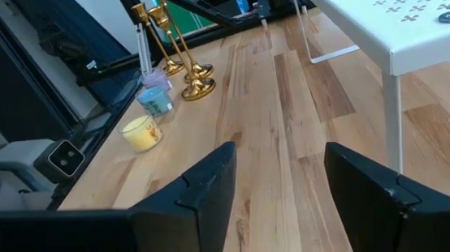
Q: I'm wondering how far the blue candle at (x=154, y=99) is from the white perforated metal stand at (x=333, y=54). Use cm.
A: 31.5
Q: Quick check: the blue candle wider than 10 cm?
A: nope
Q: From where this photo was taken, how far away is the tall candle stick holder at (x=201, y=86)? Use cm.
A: 48.4
